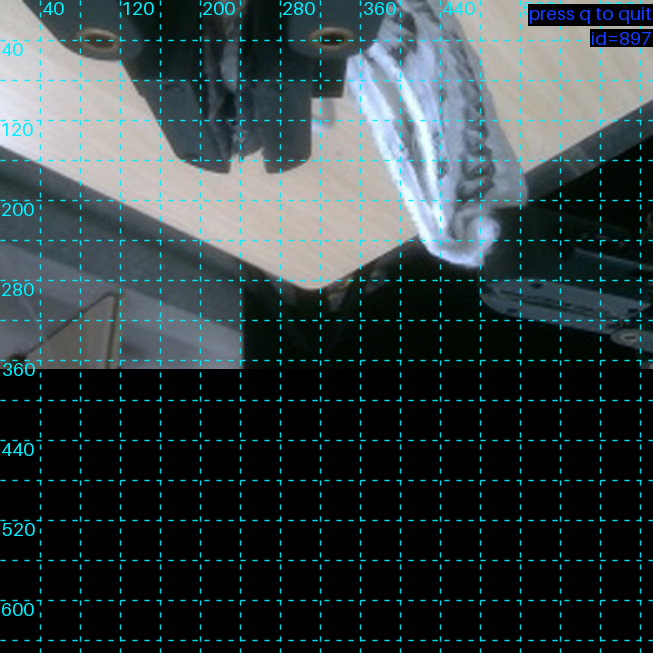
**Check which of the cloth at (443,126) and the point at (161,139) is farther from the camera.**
the point at (161,139)

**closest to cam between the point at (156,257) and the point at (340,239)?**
the point at (340,239)

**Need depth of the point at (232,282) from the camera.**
185.9 centimetres

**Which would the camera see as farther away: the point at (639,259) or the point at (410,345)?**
the point at (410,345)

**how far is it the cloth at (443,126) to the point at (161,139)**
44.0 centimetres

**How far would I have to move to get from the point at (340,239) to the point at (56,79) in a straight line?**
36.9 centimetres

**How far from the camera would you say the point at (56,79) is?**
44.8 centimetres

